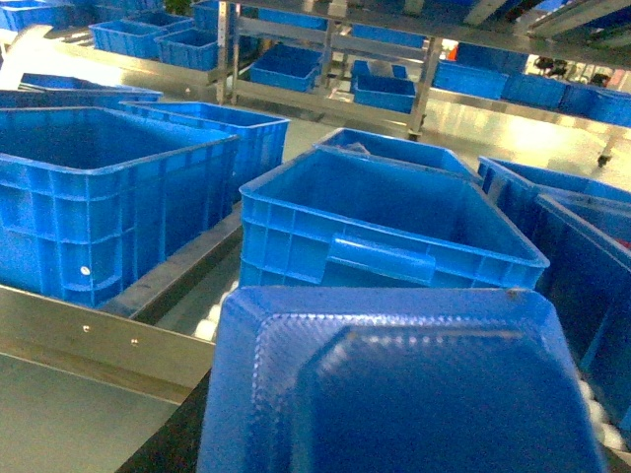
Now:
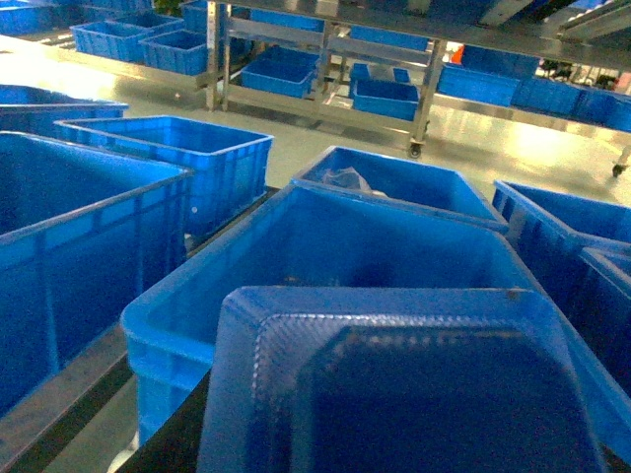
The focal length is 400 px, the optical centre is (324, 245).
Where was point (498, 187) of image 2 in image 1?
[481, 162]
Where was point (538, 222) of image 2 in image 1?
[509, 181]
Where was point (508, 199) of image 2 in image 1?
[488, 169]
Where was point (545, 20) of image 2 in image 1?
[518, 20]
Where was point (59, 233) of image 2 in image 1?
[170, 162]
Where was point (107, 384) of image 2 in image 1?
[197, 271]
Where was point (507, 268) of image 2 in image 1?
[477, 202]
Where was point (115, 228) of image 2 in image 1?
[195, 167]
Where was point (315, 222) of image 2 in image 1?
[332, 177]
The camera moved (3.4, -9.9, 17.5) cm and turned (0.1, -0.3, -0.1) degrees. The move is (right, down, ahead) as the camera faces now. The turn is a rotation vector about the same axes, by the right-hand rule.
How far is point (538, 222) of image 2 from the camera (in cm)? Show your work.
Same point in image 1: (509, 181)
Lens distortion: small
Corrected for the turn = (509, 181) rotated by (-0.1, 0.3, 0.1) degrees = (512, 182)
Disparity in y = 182 - 222 = -40 px
Pixels from centre = 182 - 245 = -63 px
Depth = (focal length * move down - pixels from centre * move ahead) / disparity = (400 * (-9.9) - (-63) * 17.5) / (-40) = (-3960 - (-1102.5)) / (-40) = -2857.5 / (-40) = 71.4 cm
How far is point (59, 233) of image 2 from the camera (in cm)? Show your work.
Same point in image 1: (170, 162)
Lens distortion: small
Corrected for the turn = (170, 162) rotated by (-0.1, 0.3, 0.1) degrees = (173, 163)
Disparity in x = 173 - 59 = 114 px
Pixels from centre = 173 - 324 = -151 px
Depth = (focal length * move right - pixels from centre * move ahead) / disparity = (400 * 3.4 - (-151) * 17.5) / 114 = (1360 - (-2642.5)) / 114 = 4002.5 / 114 = 35.1 cm
